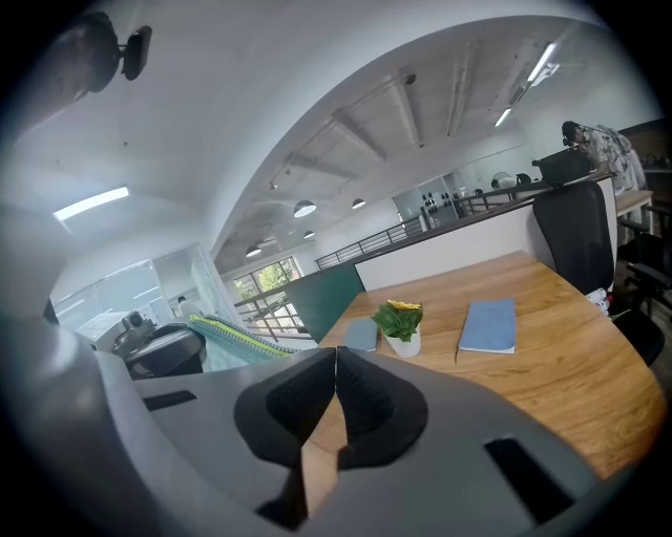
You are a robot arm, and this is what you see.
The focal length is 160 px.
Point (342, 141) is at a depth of 322 centimeters.
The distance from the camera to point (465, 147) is 364 centimeters.
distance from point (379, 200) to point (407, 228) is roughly 164 centimeters
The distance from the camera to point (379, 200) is 623 centimeters.
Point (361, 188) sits 567 centimeters from the camera.
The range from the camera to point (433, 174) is 473 centimeters.
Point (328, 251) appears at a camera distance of 645 centimeters.
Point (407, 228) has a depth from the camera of 595 centimeters.
